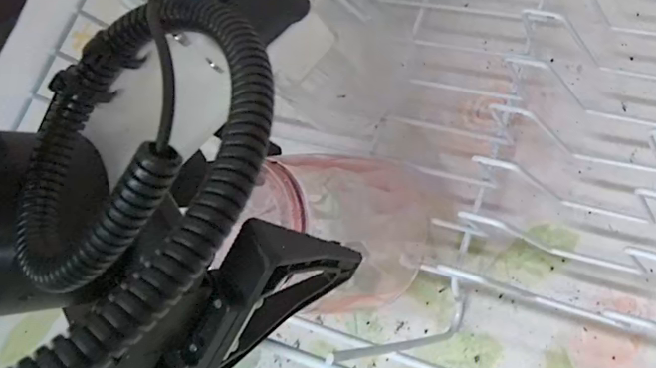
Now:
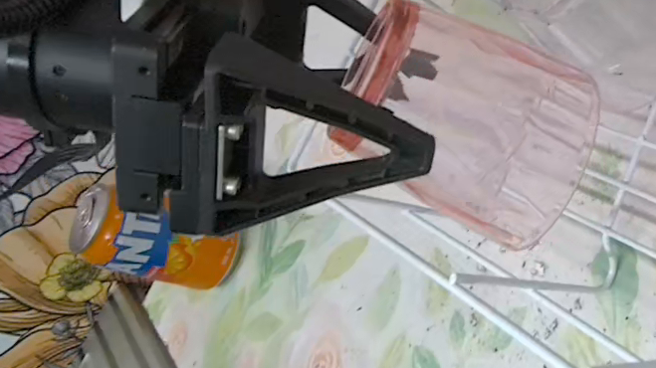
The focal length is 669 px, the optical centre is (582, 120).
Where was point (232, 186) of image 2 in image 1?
moved
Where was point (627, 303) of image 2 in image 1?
[368, 311]
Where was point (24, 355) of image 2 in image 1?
out of view
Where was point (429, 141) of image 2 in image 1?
moved
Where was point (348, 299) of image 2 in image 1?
out of view
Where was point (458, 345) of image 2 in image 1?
out of view
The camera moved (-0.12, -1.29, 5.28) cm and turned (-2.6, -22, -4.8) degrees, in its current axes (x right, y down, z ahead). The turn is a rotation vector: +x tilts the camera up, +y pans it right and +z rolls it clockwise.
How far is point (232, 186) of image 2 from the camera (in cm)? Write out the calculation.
Match in image 1: it moved, so can't triangulate
Estimated depth ≈ 22.7 cm
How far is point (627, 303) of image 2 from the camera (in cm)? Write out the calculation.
Match in image 1: (368, 311)
Lens distortion: small, but non-square pixels can throw off triangulation
Estimated depth ≈ 37.0 cm
